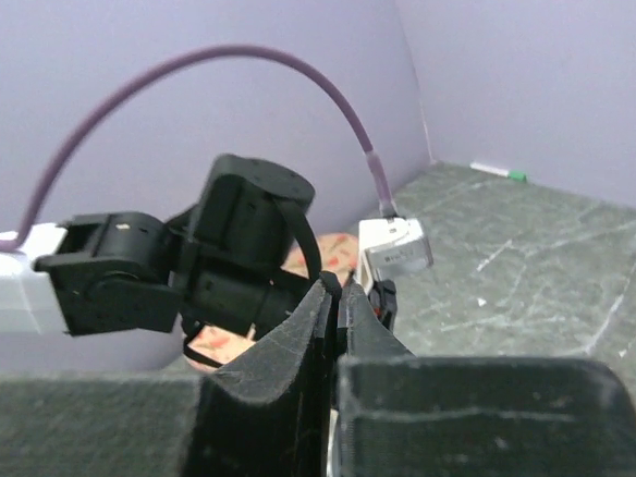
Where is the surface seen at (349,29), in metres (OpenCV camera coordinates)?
(0.054, -0.355, 0.799)

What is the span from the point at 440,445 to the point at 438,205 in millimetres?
845

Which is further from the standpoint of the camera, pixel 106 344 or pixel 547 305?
pixel 106 344

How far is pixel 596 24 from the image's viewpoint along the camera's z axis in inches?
22.68

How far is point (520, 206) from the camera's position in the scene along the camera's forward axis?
75.8 centimetres

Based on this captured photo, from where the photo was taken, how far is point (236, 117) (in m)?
0.737

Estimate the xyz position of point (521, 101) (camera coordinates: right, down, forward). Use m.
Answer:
(0.329, -0.221, 0.736)

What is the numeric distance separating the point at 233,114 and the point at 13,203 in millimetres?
311

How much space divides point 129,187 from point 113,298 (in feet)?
1.365

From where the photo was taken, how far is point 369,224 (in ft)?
1.073

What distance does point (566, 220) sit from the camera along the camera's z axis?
692 millimetres

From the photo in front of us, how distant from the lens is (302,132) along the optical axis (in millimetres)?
807

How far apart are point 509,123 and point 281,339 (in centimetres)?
78.9

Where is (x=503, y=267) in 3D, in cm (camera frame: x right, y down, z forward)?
(27.0, 4.2, 66.5)

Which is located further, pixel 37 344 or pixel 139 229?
pixel 37 344

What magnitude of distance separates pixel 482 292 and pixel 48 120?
0.603 metres

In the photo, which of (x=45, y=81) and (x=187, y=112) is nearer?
(x=45, y=81)

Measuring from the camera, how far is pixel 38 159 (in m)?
0.612

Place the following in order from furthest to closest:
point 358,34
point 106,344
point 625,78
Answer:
1. point 358,34
2. point 106,344
3. point 625,78

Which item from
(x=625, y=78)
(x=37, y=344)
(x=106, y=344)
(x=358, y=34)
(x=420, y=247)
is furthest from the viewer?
(x=358, y=34)

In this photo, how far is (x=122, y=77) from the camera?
63.5 centimetres

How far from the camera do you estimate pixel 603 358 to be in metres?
0.500

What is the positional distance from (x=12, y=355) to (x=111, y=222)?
18.01 inches
